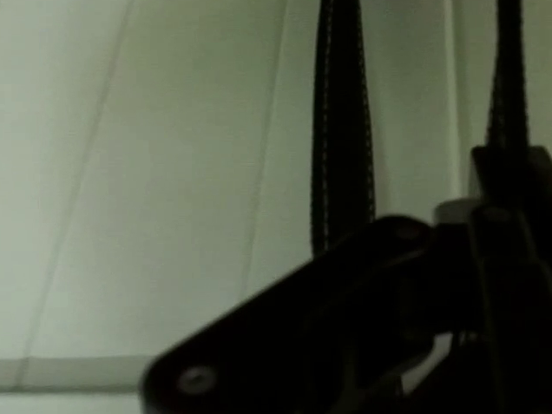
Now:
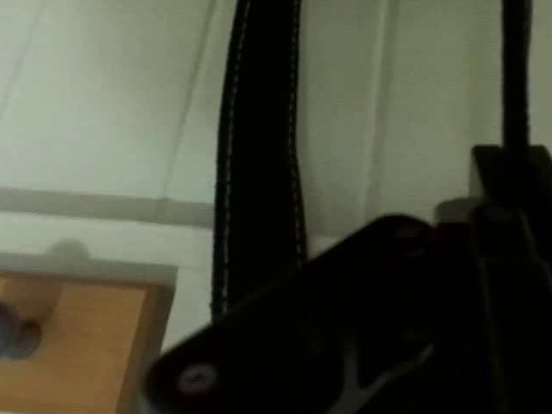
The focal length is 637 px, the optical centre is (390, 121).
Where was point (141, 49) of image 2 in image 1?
[196, 181]
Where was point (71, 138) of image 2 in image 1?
[129, 292]
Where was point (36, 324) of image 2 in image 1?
out of view
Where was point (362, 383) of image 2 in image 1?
on the gripper
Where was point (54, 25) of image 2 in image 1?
[102, 164]
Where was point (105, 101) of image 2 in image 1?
[162, 244]
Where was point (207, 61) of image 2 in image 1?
[269, 186]
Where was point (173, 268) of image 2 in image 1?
out of view
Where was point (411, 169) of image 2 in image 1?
hidden
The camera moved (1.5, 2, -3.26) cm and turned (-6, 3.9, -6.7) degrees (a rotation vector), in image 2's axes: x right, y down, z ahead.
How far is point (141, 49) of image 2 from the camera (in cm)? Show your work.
Same point in image 1: (196, 181)
Lens distortion: small
Without the rotation = (196, 181) rotated by (6, -3.9, 6.7) degrees = (146, 89)
Disparity in y = 89 - 49 = 40 px
Pixels from centre = 89 - 121 = -32 px
Depth = (focal length * move down - pixels from centre * move ahead) / disparity = (637 * 2 - (-32) * (-3.26)) / 40 = (1274 - 104.32) / 40 = 1169.68 / 40 = 29.2 cm
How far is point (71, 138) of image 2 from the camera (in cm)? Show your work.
Same point in image 1: (129, 292)
Lens distortion: small
Without the rotation = (129, 292) rotated by (6, -3.9, 6.7) degrees = (68, 192)
Disparity in y = 192 - 138 = 54 px
Pixels from centre = 192 - 121 = 71 px
Depth = (focal length * move down - pixels from centre * move ahead) / disparity = (637 * 2 - 71 * (-3.26)) / 54 = (1274 - (-231.46)) / 54 = 1505.46 / 54 = 27.9 cm
